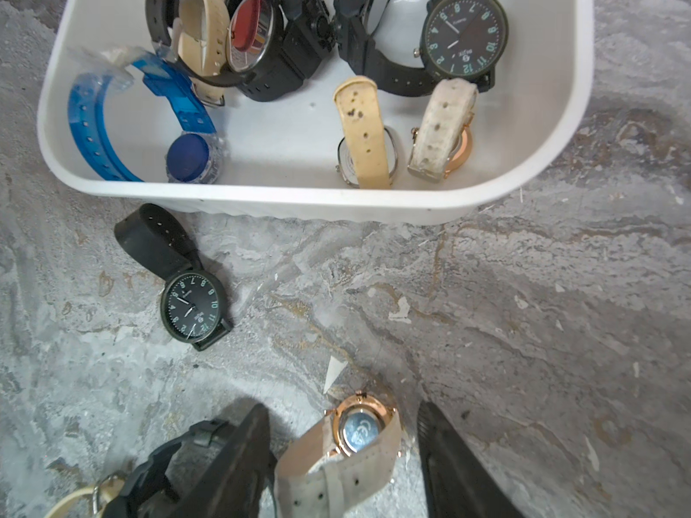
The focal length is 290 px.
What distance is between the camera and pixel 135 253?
16.7 cm

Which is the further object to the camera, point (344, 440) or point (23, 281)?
point (23, 281)

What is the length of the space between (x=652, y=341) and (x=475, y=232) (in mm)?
92

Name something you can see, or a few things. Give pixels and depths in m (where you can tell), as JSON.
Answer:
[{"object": "storage box", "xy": [290, 203]}, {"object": "black watch", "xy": [193, 309], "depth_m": 0.178}, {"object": "translucent blue watch", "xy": [96, 134], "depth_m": 0.135}]

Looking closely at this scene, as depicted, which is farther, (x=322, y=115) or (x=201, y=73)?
(x=322, y=115)

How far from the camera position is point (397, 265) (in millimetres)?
166

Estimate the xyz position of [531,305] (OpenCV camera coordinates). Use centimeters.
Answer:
(9.6, 2.2, 15.0)

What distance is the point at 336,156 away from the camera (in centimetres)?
18.1

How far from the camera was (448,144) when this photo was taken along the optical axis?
125 mm

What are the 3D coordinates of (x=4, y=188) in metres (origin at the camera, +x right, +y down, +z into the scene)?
(-0.284, -0.055, 0.240)

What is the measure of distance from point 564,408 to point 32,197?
0.386m

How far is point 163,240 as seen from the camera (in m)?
0.172

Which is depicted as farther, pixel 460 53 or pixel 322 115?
pixel 322 115

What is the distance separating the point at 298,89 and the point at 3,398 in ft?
0.949

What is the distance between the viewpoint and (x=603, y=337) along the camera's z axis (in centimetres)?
14.1

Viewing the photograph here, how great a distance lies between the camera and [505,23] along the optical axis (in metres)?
0.134

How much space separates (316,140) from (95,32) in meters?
0.131

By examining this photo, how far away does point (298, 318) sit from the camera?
0.568ft
